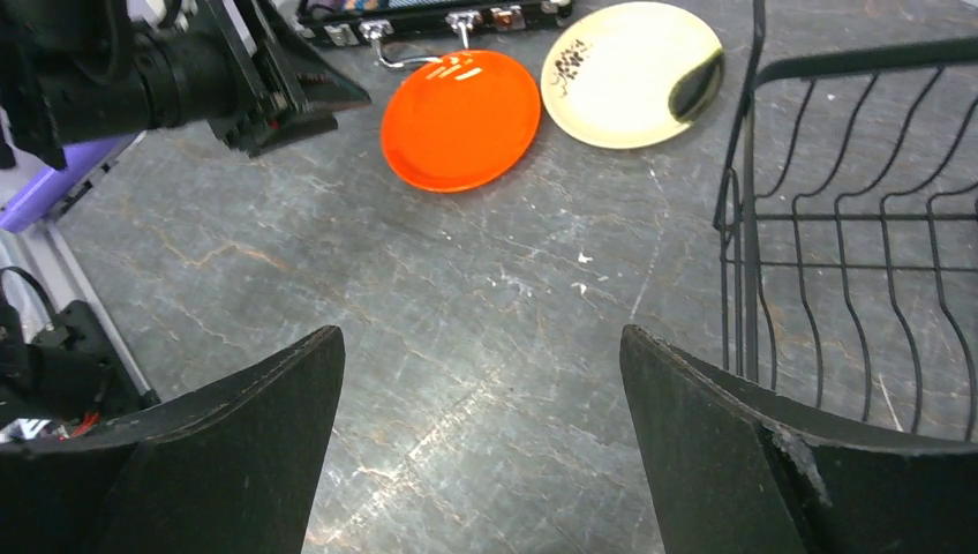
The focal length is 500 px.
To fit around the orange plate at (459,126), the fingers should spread 153 mm.
